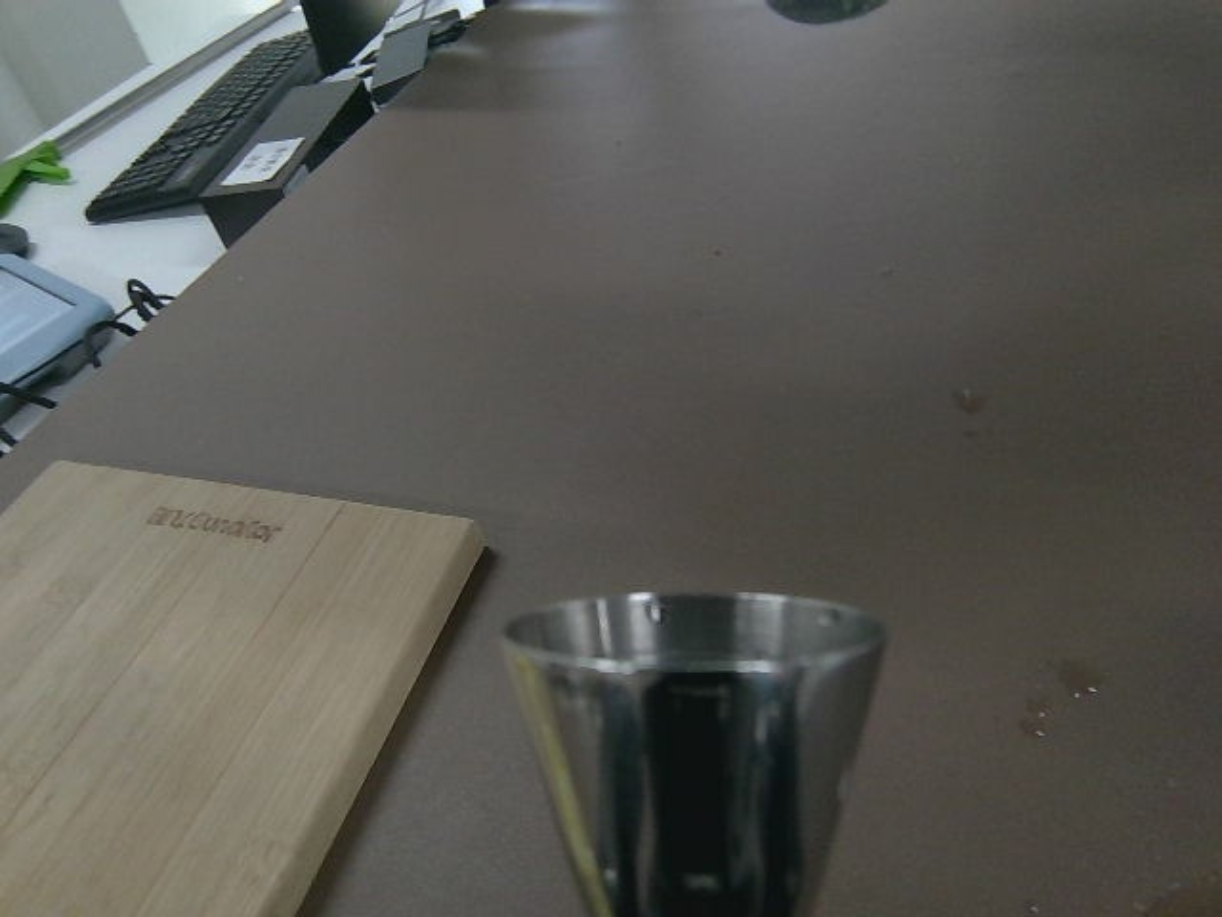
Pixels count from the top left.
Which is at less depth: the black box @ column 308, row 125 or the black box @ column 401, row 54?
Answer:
the black box @ column 308, row 125
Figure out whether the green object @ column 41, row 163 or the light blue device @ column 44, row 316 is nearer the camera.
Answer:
the light blue device
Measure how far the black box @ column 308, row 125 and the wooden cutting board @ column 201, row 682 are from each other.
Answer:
672 mm
